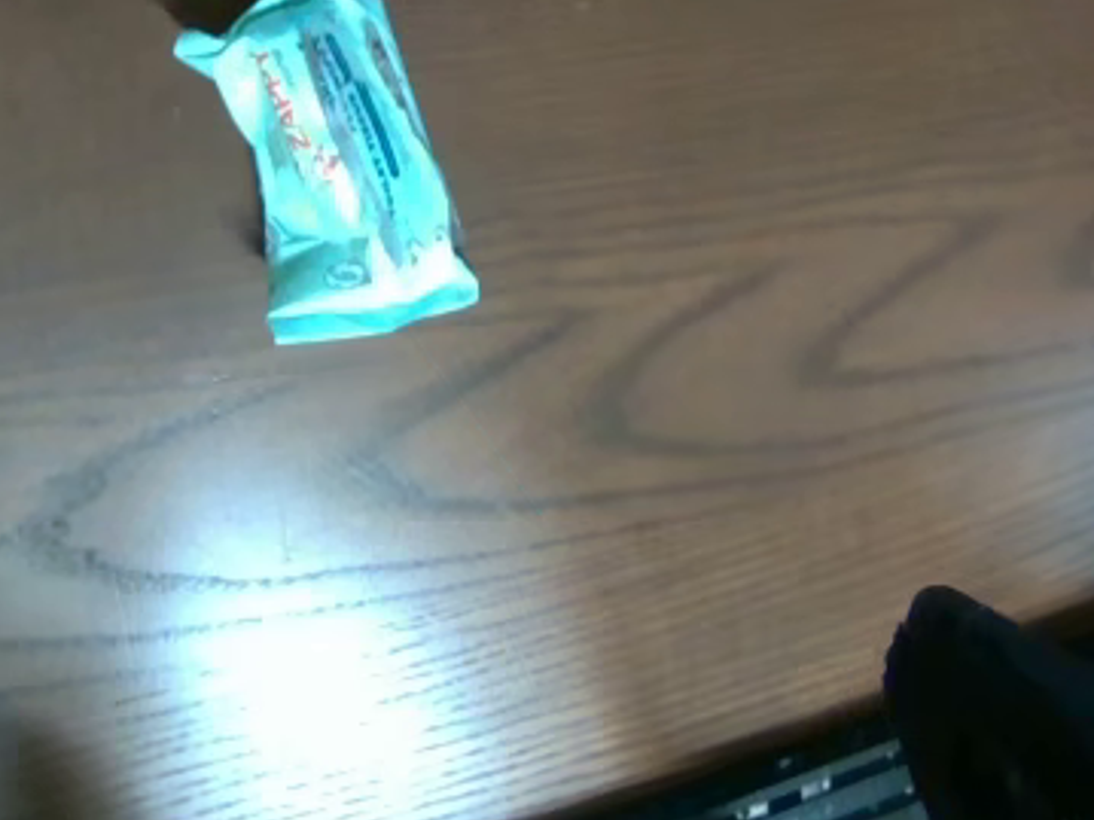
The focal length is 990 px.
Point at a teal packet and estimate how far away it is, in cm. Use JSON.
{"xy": [370, 272], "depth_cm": 31.4}
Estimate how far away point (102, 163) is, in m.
0.327
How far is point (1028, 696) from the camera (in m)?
0.075
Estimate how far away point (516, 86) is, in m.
0.362
